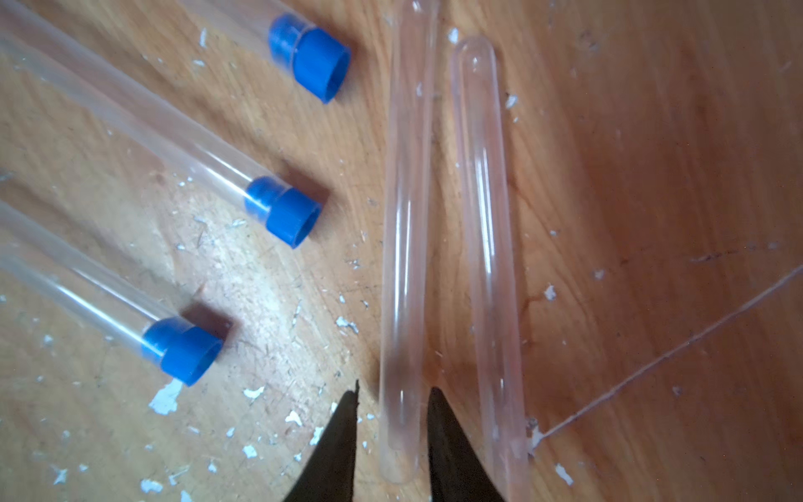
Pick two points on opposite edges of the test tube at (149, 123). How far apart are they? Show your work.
Actual size ~ 1.7 cm
Endpoints: (137, 141), (165, 101)
Apparent size = sqrt((165 - 137)**2 + (141 - 101)**2) = 49 px
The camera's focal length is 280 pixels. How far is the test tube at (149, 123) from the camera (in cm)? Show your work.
Depth = focal length * actual size / apparent size = 280 * 1.7 / 49 = 9.7 cm
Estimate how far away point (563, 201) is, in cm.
10.0
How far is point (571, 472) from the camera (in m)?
0.115
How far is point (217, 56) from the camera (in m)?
0.094
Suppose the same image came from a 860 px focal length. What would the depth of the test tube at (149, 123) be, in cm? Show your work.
Depth = focal length * actual size / apparent size = 860 * 1.7 / 49 = 29.8 cm
